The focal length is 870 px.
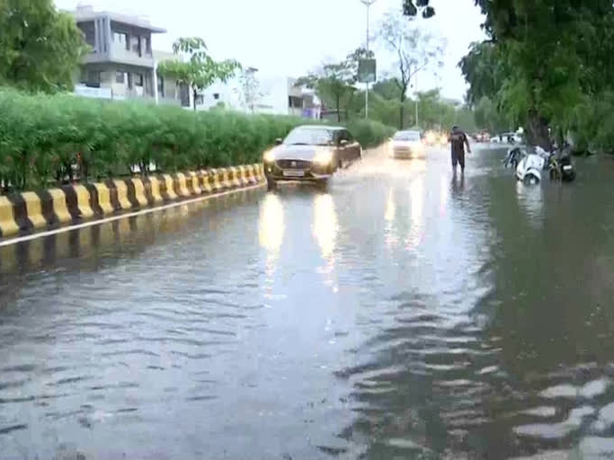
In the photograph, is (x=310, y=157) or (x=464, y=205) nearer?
(x=464, y=205)

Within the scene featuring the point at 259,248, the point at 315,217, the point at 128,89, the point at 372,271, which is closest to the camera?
the point at 372,271

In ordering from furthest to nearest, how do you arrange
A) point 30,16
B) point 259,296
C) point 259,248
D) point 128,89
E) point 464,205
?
point 128,89 → point 30,16 → point 464,205 → point 259,248 → point 259,296

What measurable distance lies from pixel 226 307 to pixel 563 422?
11.7 ft

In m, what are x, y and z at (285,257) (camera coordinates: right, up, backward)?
(-0.26, -0.33, -10.54)

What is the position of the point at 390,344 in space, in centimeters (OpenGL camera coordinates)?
(62, -85, -649)

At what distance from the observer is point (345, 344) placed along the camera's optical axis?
6.48 metres

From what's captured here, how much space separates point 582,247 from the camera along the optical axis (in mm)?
11510

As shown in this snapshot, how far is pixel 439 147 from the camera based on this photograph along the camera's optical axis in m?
77.3

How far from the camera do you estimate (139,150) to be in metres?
18.2

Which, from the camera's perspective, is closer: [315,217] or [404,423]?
[404,423]

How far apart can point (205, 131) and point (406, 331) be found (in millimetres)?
16129

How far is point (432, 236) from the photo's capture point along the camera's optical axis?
500 inches

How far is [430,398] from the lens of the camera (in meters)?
5.26

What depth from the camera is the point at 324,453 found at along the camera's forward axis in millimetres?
4383

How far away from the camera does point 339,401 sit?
5183mm

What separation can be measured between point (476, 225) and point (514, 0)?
12.5m

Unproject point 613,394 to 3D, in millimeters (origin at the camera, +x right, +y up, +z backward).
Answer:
(1895, -1020, -5380)

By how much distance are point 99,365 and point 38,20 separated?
98.9 feet

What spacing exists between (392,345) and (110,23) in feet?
174

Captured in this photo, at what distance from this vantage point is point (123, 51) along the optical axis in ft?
188

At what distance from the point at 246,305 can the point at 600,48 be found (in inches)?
1113

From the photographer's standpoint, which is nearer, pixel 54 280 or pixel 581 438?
pixel 581 438
